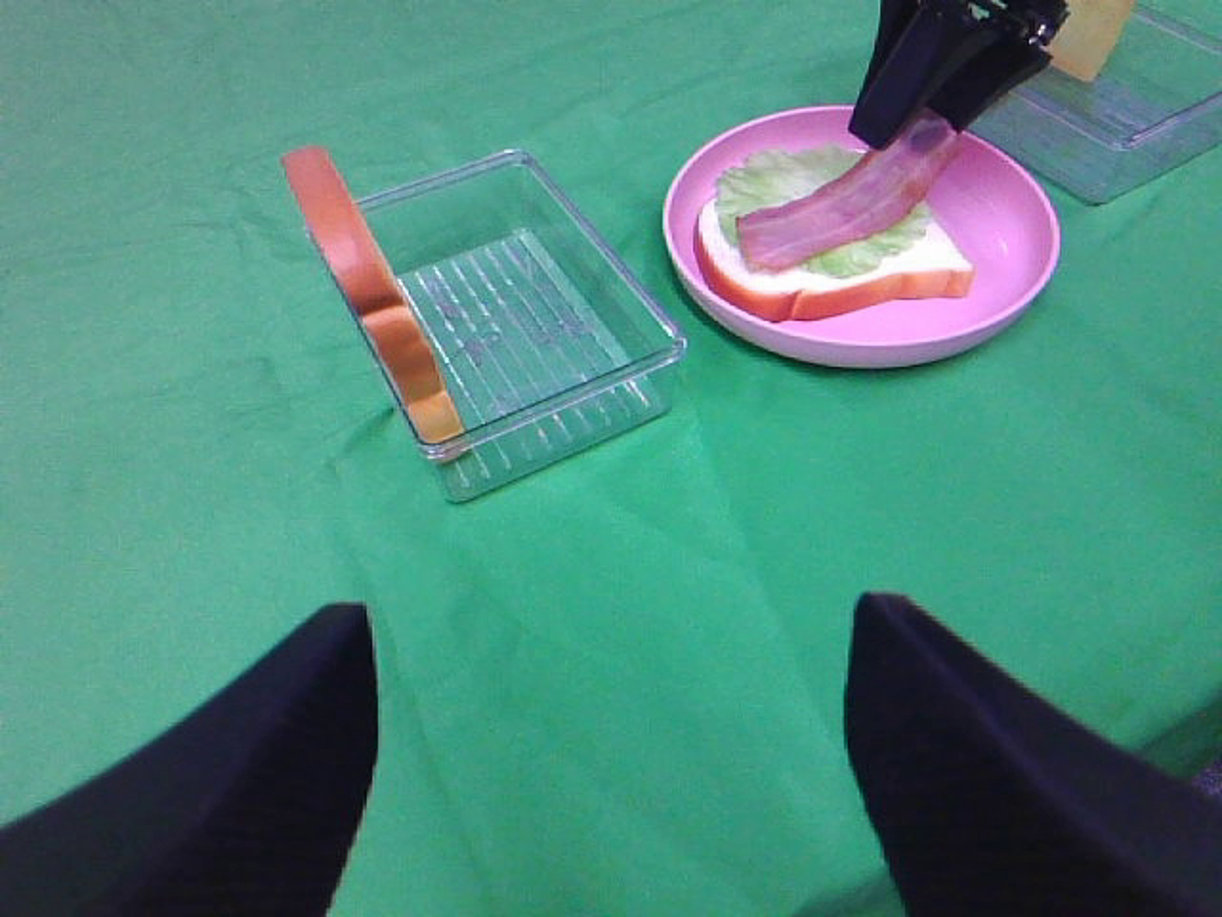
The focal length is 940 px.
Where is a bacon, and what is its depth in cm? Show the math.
Pixel: (892, 176)
Edges: (747, 260), (957, 139)
Apparent size = sqrt((957 - 747)^2 + (260 - 139)^2) = 242 px
Actual size ≈ 12.9 cm
Distance from the camera = focal length * actual size / apparent size = 940 * 12.9 / 242 = 50.1 cm
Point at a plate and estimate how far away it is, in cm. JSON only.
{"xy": [990, 205], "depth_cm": 54.4}
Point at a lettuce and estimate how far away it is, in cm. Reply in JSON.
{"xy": [774, 176], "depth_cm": 55.3}
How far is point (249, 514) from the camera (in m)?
0.444
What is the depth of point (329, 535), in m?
0.435
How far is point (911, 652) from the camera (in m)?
0.100
